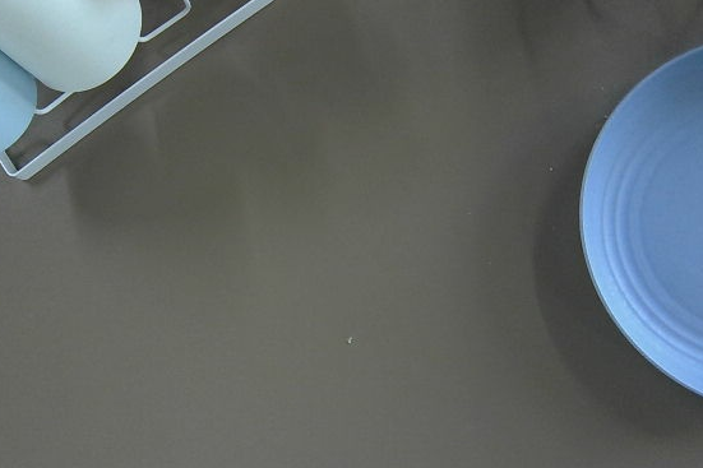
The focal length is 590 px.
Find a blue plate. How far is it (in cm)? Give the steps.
Position in the image: (657, 203)
Edges: (658, 70), (658, 366)
Span in the image = 366 - 70 = 296 px
Real span ~ 17.7 cm
Distance = focal length * real span / span in the image = 590 * 17.7 / 296 = 35.3 cm
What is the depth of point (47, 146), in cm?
42.1
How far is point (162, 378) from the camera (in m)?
0.399
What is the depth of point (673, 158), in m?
0.376
